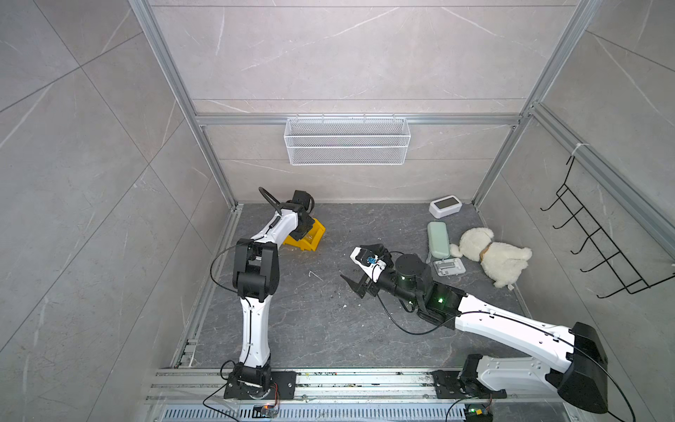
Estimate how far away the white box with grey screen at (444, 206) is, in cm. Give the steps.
Edge pixels: (428, 211), (460, 201)
Real size ≈ 15.6 cm
Size in the image = √((460 − 428)² + (211 − 201)²) = 34 px
Focal length ≈ 260 px
Distance = focal length × real size ÷ size in the image = 260 × 15.6 ÷ 34 = 119.3 cm
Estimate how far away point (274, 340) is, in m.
0.83
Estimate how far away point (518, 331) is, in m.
0.46
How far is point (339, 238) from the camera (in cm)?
109.9
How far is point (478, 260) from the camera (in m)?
1.00
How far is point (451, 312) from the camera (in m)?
0.51
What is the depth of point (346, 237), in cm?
110.7
